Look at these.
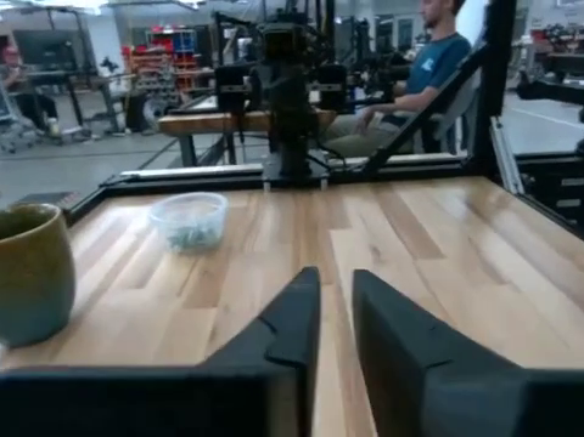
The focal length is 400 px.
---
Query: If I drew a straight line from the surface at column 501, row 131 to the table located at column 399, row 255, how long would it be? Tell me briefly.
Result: Best guess: 386 mm.
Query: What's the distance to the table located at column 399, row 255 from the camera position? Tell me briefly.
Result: Somewhere near 521 mm.
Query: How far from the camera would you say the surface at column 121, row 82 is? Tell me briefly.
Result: About 4886 mm from the camera.
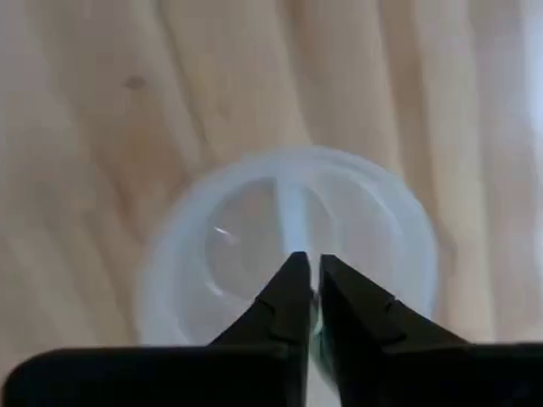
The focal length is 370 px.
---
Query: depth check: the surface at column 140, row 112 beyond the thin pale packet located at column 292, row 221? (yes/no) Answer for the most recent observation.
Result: no
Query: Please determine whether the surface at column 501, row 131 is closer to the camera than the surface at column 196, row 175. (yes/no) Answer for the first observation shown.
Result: yes
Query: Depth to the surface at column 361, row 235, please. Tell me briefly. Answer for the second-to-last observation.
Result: 583 mm from the camera.
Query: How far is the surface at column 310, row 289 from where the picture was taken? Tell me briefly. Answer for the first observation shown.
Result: 92 mm.
